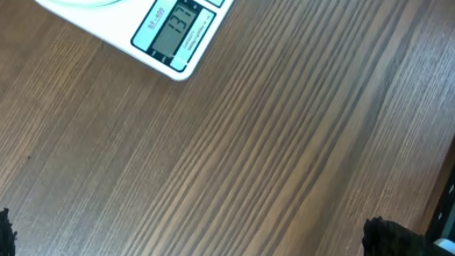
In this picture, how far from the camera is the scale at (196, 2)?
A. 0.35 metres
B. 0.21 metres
A
